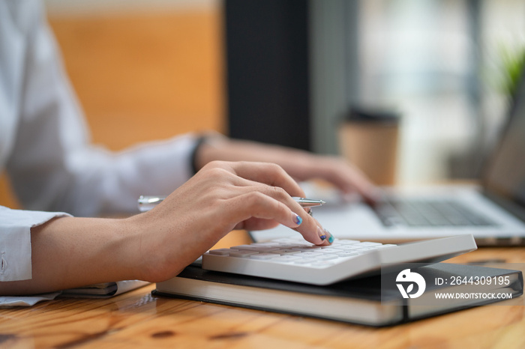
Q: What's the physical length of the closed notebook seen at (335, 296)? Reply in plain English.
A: It's 20.3 centimeters long.
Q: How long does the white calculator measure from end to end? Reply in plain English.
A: Estimated 15.5 centimeters.
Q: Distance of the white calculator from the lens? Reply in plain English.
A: Close to 45.3 centimeters.
